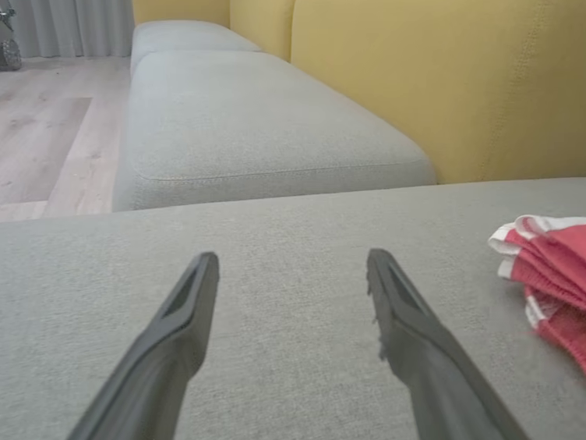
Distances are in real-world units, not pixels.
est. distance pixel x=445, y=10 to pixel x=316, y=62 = 0.635 m
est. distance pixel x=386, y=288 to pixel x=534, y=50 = 0.669 m
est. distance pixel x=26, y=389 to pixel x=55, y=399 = 0.021 m
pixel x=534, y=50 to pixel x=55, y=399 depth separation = 0.375 m
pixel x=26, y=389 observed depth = 0.215 m
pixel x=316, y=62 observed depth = 1.300 m
